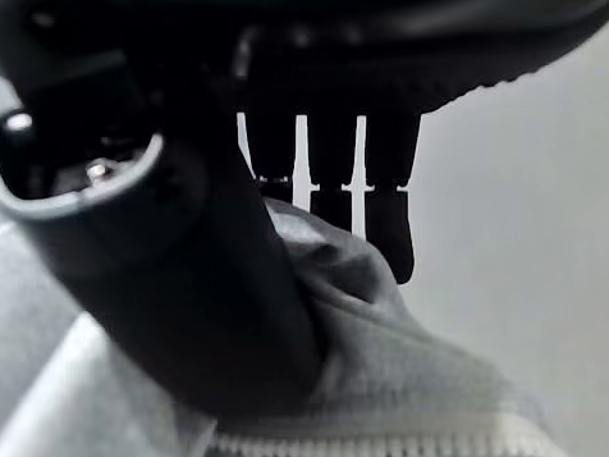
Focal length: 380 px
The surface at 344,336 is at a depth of 81 millimetres.
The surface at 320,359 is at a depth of 81 millimetres.
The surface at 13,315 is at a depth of 77 millimetres.
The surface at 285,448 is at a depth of 74 millimetres.
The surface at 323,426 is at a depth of 75 millimetres.
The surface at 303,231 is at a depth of 94 millimetres.
